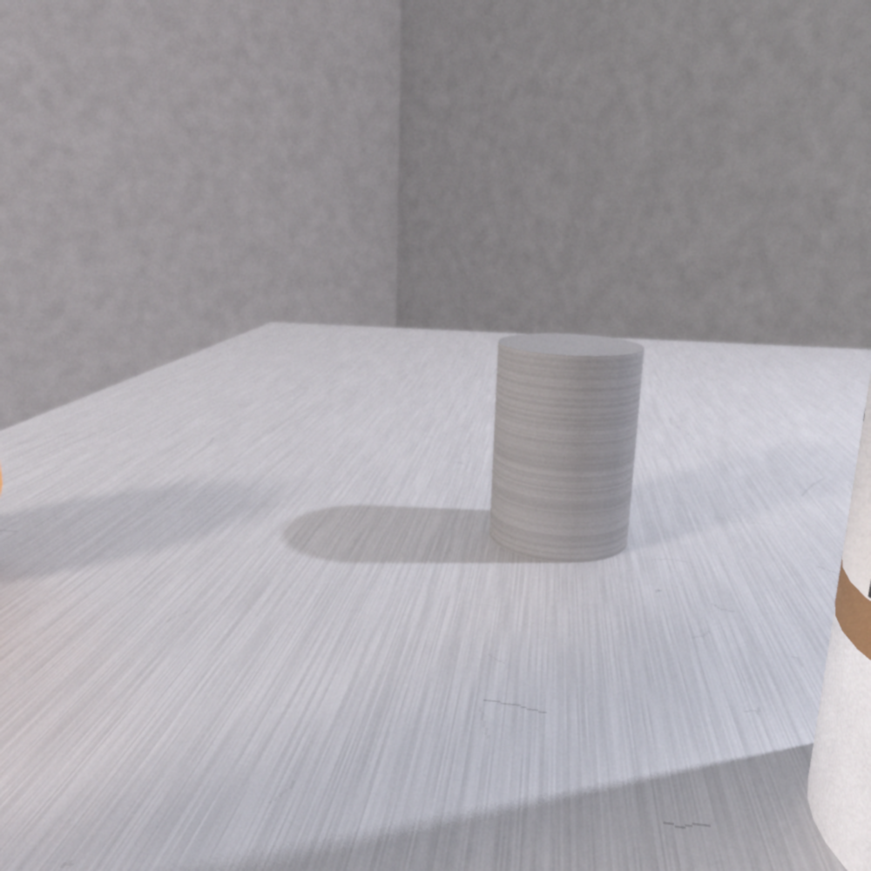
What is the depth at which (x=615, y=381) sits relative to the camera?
0.278 metres

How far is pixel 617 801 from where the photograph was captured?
0.174 metres

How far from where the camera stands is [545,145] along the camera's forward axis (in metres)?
3.527

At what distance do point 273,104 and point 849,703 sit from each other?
393.7 centimetres

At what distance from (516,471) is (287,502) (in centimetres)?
9.9

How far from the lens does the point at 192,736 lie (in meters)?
0.192

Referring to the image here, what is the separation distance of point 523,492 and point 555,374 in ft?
0.135

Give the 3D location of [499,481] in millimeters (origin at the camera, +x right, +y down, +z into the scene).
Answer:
(22, 16, 299)

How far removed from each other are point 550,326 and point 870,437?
11.635 ft

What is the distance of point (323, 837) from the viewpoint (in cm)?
16.2

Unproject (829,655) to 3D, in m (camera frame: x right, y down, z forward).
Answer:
(0.076, 0.042, 0.169)

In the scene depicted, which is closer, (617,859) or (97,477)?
(617,859)

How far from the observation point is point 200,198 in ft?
11.854

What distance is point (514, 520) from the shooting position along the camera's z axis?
29.5 cm

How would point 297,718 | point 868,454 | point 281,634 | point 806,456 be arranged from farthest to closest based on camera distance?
point 806,456, point 281,634, point 297,718, point 868,454

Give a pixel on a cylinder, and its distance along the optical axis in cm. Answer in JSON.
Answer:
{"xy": [564, 445], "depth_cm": 28.1}

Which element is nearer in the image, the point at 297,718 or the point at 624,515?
the point at 297,718

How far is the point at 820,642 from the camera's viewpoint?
24.2 cm
